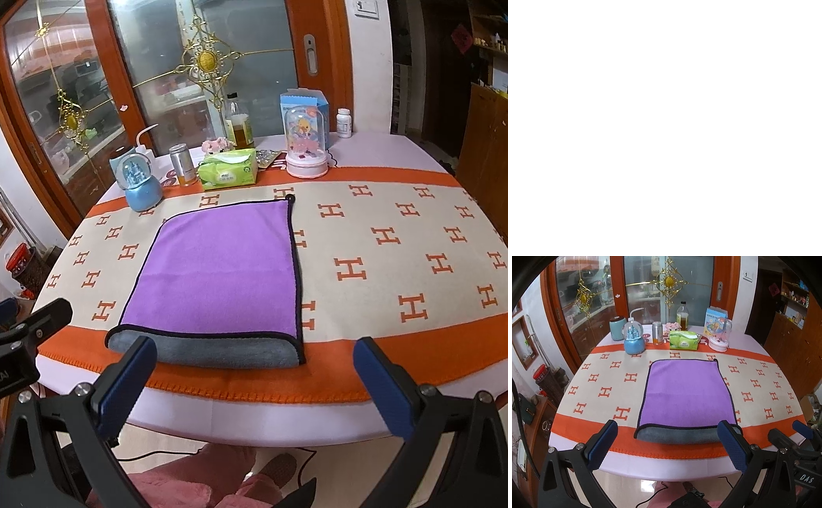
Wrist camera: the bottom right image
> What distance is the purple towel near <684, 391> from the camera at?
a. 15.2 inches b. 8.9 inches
a.
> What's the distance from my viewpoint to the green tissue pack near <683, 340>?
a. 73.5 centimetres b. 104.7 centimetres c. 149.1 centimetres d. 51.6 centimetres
d.
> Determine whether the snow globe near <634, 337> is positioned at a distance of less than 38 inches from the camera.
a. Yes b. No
a.
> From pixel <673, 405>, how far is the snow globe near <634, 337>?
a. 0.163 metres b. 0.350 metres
b.
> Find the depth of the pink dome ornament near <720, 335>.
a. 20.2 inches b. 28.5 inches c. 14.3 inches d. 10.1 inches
a.
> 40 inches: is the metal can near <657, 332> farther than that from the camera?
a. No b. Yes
a.
